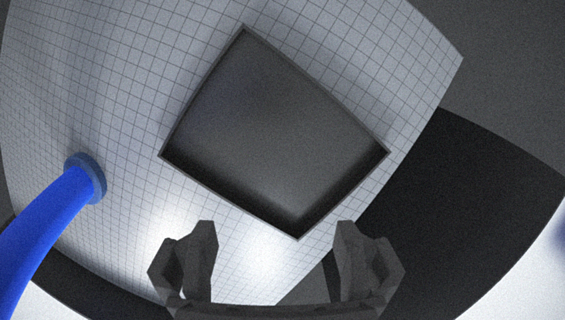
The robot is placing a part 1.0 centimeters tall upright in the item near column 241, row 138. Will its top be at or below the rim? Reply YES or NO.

YES

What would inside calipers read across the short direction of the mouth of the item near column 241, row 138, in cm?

roughly 17.5 centimeters

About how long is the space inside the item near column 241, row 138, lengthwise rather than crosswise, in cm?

roughly 22.0 centimeters

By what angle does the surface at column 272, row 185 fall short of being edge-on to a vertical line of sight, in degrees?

roughly 90 deg

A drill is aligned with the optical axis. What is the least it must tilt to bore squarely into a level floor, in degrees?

roughly 26 deg

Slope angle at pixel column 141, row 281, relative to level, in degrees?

roughly 0 deg

